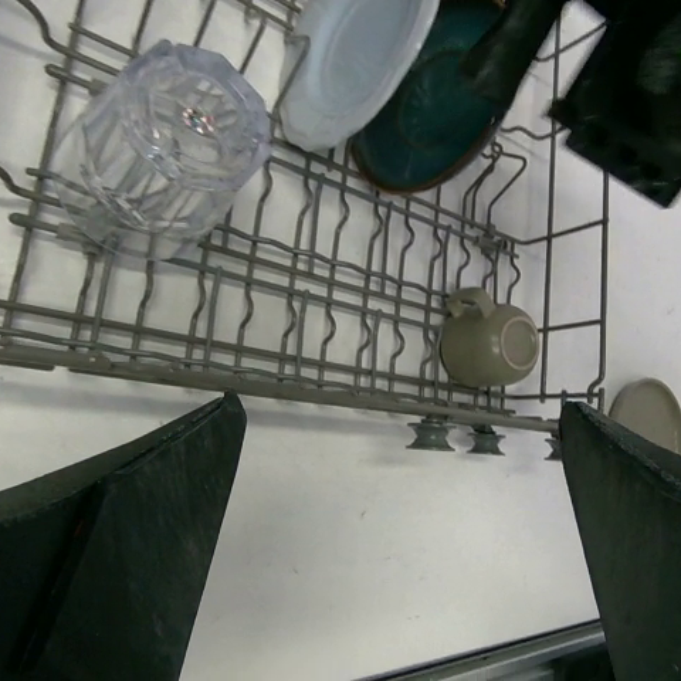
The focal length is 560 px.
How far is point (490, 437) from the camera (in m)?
0.419
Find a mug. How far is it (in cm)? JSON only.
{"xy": [488, 339], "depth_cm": 40.0}
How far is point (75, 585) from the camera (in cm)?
7.9
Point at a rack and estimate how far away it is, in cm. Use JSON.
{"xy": [308, 298], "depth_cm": 37.4}
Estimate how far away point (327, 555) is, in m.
0.370
